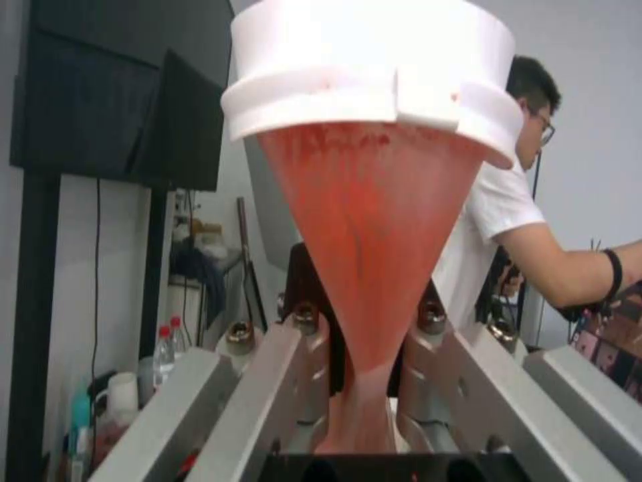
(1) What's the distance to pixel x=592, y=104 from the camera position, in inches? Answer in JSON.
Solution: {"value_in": 101.6}
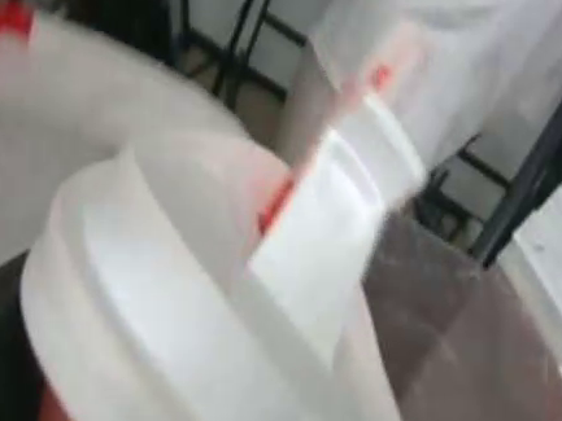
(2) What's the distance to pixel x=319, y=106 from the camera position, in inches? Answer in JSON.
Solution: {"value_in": 37.4}
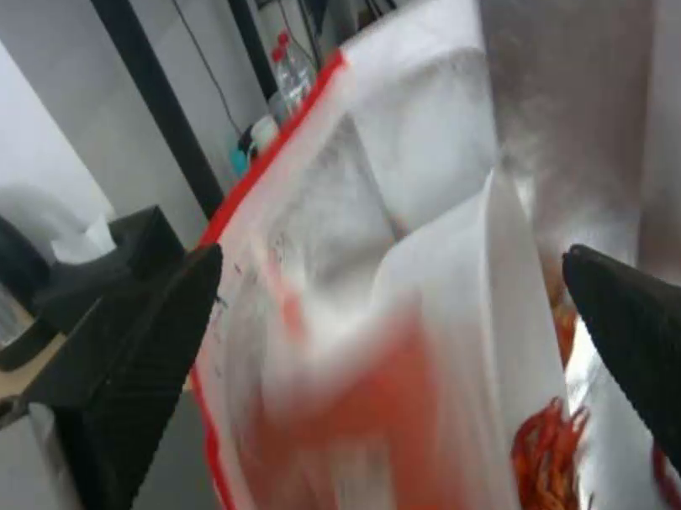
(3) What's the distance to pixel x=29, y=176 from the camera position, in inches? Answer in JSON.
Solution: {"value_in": 30.5}
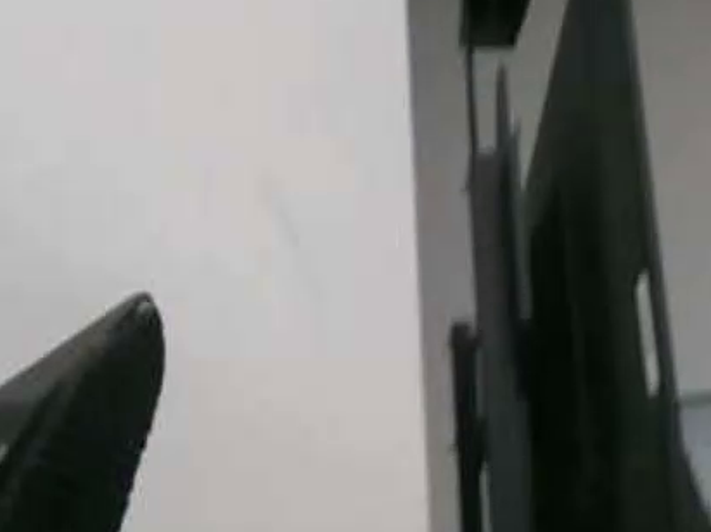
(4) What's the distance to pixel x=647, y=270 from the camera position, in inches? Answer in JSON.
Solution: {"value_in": 30.6}
